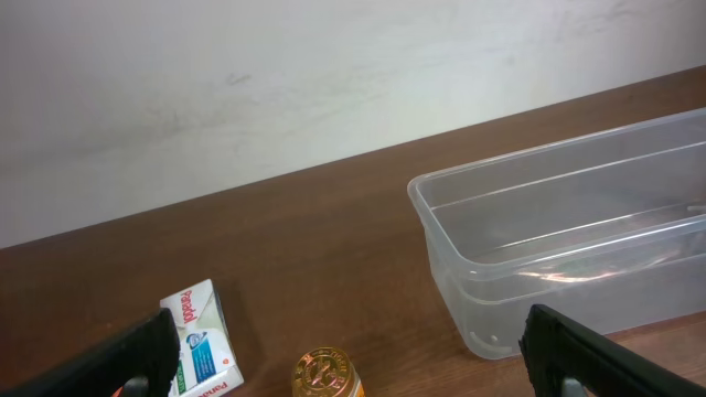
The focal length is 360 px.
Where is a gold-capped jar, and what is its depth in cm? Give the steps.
Pixel: (324, 376)
Edge pixels: (293, 372), (355, 372)
Span in the image = 355 - 293 = 62 px
Real span ~ 3.9 cm
Distance from the camera = focal length * real span / span in the image = 360 * 3.9 / 62 = 22.6 cm
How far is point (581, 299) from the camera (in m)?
0.231
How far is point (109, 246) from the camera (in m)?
0.527
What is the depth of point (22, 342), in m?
0.382
